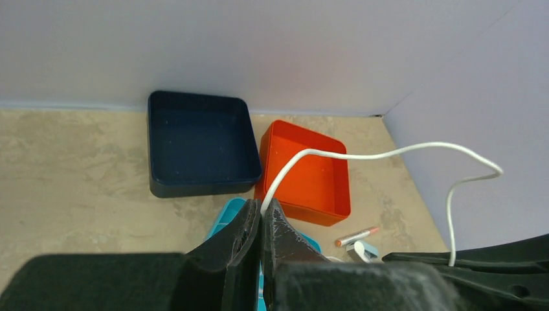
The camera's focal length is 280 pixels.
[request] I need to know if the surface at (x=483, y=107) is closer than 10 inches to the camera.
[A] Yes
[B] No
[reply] B
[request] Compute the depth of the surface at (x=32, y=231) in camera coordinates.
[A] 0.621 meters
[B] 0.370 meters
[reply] B
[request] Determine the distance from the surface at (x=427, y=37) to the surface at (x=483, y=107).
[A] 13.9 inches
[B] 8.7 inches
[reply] B
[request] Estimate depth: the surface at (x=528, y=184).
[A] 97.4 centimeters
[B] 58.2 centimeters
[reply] B
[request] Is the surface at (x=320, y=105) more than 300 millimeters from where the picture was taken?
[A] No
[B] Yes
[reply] B
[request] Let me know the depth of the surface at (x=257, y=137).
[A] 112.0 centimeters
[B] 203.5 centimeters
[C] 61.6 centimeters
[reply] C
